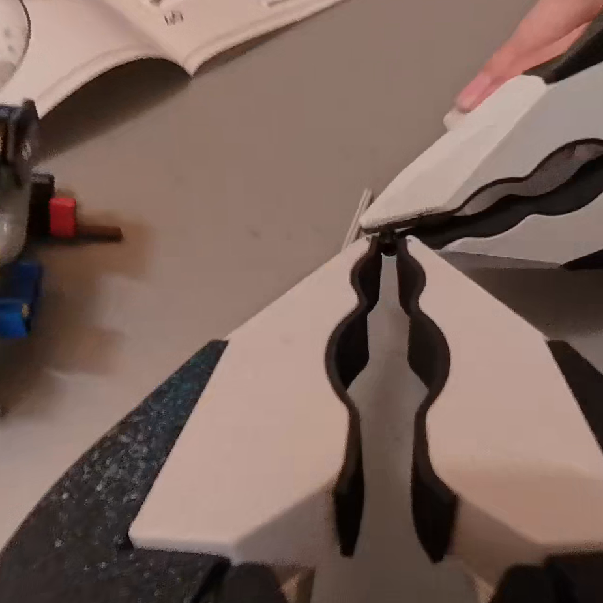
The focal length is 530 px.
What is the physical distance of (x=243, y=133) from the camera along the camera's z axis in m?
0.262

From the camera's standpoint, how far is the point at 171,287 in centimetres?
22.1

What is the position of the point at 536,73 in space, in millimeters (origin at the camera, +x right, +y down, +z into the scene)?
(66, -64, 138)

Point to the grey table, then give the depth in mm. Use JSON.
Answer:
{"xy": [240, 160], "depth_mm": 255}

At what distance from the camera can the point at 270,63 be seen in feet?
0.944

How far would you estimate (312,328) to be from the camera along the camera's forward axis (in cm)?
10.1

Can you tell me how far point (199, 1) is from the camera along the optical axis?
0.962 feet

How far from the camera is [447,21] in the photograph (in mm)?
325

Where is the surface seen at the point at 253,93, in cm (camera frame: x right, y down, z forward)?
(-2.2, -10.6, 27.6)

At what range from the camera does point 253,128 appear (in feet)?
0.871

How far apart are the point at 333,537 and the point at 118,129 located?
0.230m

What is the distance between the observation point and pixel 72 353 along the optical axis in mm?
206
